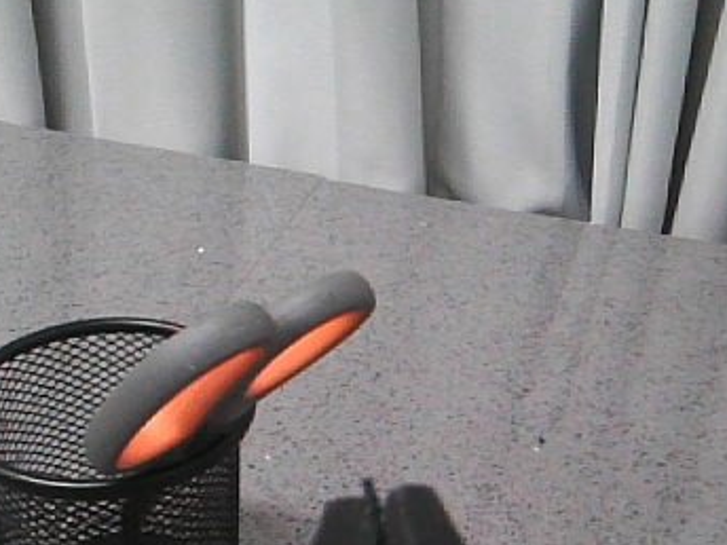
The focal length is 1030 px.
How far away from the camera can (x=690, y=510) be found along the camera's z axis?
43.5 cm

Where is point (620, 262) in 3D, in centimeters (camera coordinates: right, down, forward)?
(15.9, -0.6, 63.7)

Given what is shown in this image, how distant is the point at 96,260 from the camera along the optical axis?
1.974ft

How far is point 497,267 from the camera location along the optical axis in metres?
0.622

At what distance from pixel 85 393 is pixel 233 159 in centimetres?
44.6

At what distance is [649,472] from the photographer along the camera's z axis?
17.98 inches

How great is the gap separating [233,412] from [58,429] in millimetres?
91

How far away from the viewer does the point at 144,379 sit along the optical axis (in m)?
0.240

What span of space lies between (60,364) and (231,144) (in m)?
0.446

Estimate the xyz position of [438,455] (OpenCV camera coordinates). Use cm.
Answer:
(3.3, 8.1, 45.8)

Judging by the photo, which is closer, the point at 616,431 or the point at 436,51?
the point at 616,431

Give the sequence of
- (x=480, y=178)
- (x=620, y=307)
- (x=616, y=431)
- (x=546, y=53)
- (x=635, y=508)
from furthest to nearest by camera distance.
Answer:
(x=480, y=178) → (x=546, y=53) → (x=620, y=307) → (x=616, y=431) → (x=635, y=508)

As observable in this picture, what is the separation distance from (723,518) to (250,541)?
7.77 inches

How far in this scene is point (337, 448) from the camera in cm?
45.9

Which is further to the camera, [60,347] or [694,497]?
[694,497]

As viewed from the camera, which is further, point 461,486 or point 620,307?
point 620,307

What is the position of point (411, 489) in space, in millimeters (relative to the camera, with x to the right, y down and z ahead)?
(5, 23, 110)

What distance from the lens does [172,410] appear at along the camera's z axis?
0.805 feet

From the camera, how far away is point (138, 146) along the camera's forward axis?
2.485 feet

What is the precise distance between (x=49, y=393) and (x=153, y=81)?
0.438 m

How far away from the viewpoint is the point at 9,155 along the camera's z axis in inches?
28.59

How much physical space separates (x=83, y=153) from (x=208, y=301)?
0.747 ft

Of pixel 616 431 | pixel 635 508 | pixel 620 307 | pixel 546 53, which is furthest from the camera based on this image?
pixel 546 53
